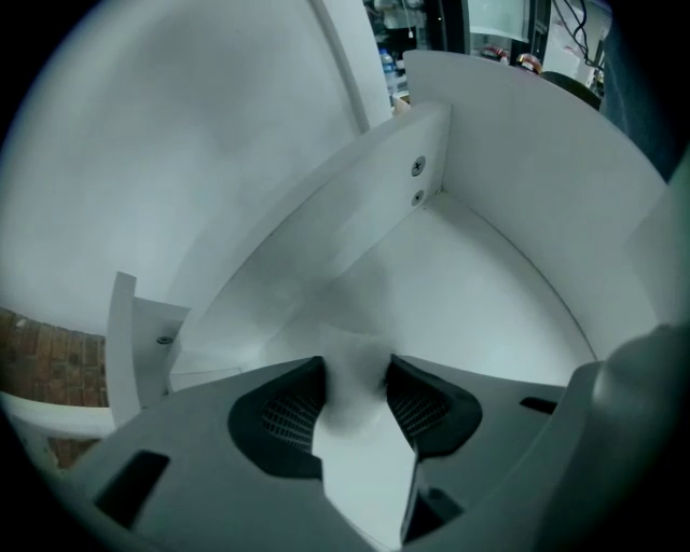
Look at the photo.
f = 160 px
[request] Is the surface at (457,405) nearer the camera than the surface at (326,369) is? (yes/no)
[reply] yes
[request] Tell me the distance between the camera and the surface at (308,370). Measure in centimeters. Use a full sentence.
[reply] From where the picture was taken, the surface at (308,370) is about 7.5 cm away.
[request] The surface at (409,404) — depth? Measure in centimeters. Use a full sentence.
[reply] From the viewpoint of this photo, the surface at (409,404) is 6.9 cm away.
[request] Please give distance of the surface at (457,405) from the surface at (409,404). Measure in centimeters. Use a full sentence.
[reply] The Euclidean distance from the surface at (457,405) to the surface at (409,404) measures 3.6 cm.
